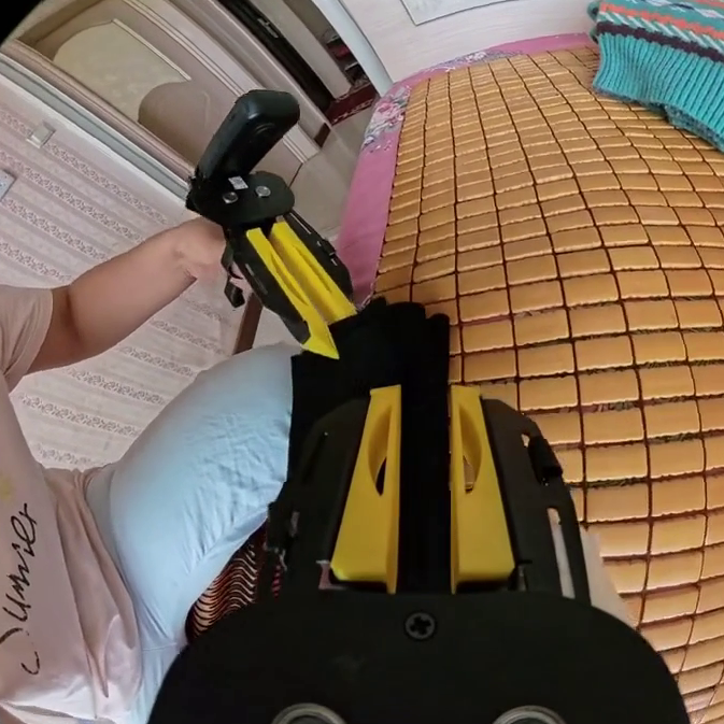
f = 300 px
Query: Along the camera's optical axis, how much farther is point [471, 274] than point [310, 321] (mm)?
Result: About 29 millimetres.
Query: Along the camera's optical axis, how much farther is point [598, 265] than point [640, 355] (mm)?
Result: About 32 millimetres.
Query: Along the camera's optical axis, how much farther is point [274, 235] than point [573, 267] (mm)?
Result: About 35 millimetres.
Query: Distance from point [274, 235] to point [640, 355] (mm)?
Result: About 245 millimetres.
